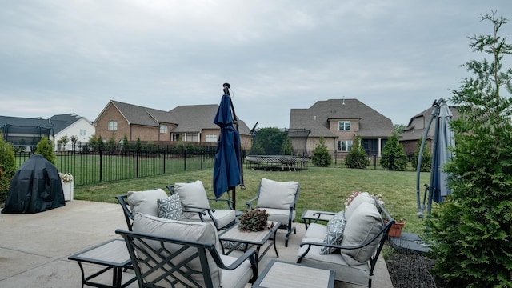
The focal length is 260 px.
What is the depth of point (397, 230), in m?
4.32
